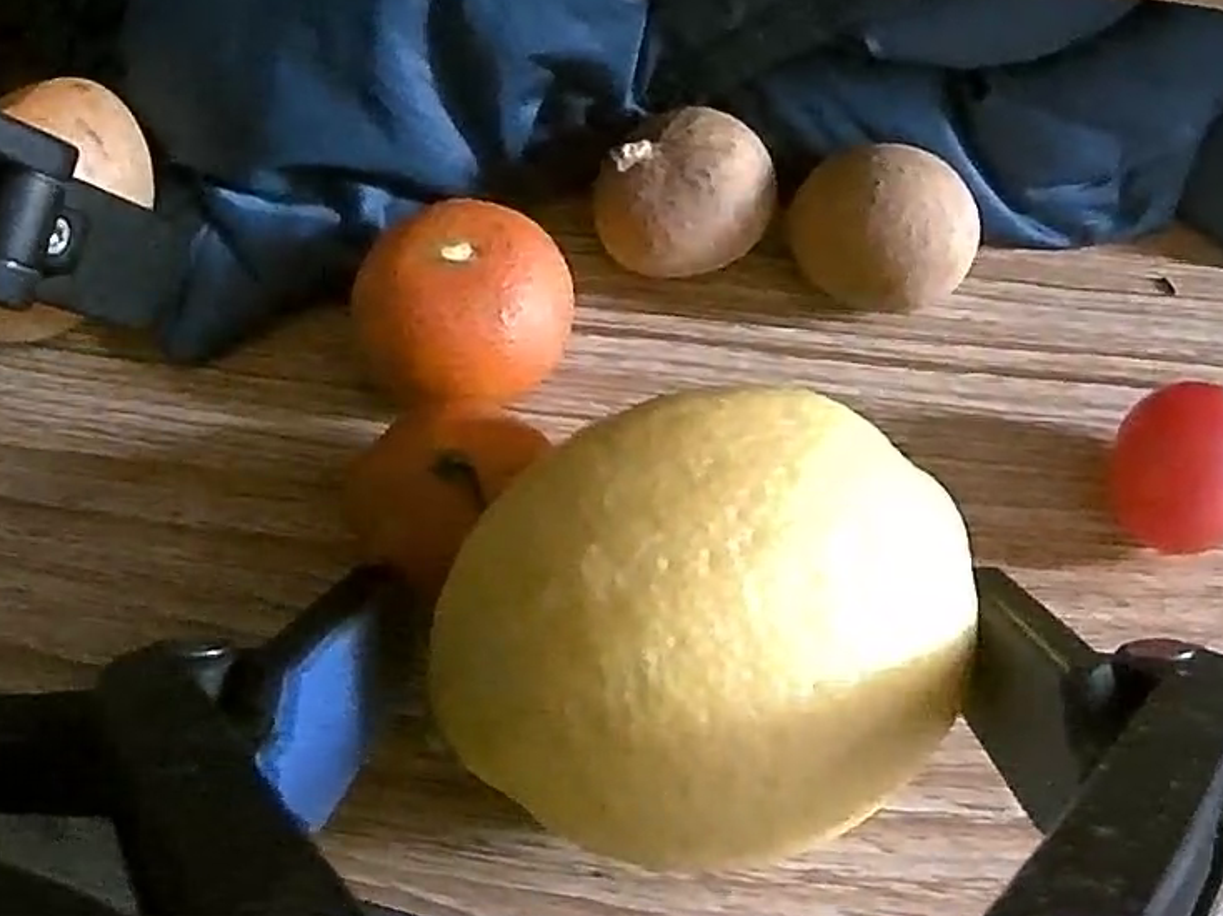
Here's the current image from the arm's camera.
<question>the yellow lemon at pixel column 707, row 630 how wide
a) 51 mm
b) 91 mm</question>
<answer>a</answer>
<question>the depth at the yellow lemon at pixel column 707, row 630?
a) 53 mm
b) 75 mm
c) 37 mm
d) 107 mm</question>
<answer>d</answer>
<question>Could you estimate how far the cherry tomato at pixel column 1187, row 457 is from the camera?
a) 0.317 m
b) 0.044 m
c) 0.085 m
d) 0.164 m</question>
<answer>d</answer>
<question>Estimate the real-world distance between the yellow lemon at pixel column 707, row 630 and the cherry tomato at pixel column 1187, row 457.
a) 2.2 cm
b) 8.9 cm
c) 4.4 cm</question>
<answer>b</answer>
